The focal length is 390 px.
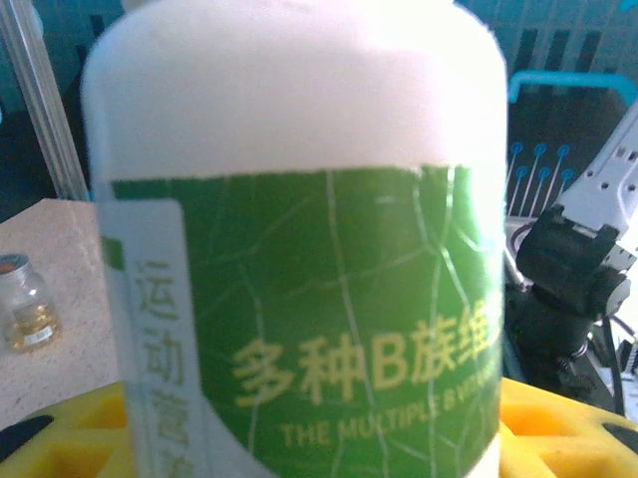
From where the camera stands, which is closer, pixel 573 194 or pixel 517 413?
pixel 517 413

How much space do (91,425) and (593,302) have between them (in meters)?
0.383

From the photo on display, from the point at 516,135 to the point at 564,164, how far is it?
97 mm

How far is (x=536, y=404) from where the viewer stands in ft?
0.210

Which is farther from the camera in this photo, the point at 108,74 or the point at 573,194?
the point at 573,194

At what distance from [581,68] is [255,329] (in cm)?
69.4

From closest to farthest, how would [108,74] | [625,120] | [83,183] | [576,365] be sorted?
[108,74] < [625,120] < [576,365] < [83,183]

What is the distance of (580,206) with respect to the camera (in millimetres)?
340

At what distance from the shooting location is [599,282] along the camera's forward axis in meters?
0.325

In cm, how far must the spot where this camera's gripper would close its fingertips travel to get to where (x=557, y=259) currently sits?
32.8

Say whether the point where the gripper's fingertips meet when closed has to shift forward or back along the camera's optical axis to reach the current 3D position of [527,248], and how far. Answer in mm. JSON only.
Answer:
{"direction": "forward", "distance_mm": 271}

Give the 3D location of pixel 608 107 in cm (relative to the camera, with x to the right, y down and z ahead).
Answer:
(43.5, -19.8, 57.7)

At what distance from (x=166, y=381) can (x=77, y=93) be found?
78.9 cm

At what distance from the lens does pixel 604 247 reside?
32.0 cm

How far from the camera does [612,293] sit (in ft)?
1.059

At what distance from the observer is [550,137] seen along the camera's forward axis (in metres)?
0.607

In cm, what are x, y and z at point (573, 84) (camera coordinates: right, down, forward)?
(37.7, -22.9, 56.8)

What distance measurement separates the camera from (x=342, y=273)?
0.042 metres

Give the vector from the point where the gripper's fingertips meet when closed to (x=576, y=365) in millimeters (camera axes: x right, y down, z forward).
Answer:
(258, 94, 293)

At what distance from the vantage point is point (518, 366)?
39.0cm

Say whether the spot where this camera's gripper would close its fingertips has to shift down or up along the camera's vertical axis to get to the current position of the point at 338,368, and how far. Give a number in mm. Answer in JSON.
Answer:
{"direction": "up", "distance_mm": 20}

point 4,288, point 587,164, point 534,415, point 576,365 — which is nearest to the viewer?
point 534,415

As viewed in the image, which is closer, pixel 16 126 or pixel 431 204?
pixel 431 204

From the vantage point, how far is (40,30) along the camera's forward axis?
62.0 centimetres

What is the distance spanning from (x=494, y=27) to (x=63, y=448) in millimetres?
649

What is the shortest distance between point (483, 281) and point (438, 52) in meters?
0.028

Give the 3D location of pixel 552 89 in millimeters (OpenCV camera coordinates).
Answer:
(349, -223, 574)
